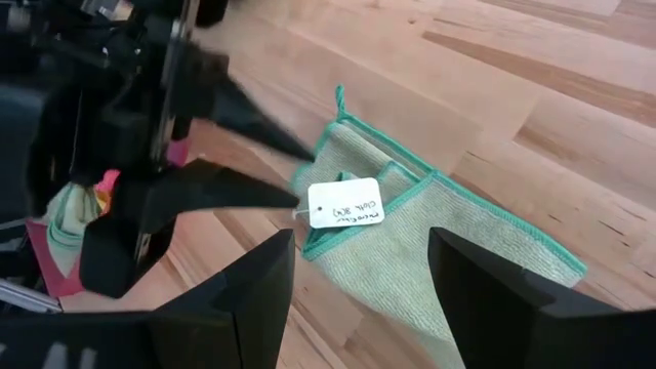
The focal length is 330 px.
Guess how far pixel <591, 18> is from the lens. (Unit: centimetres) 23.0 cm
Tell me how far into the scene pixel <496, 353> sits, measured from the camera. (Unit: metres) 0.070 m
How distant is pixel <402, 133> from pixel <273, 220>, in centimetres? 15.6 cm
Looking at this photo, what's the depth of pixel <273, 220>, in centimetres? 34.2 cm
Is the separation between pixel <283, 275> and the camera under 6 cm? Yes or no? No
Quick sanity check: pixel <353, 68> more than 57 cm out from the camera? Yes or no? No
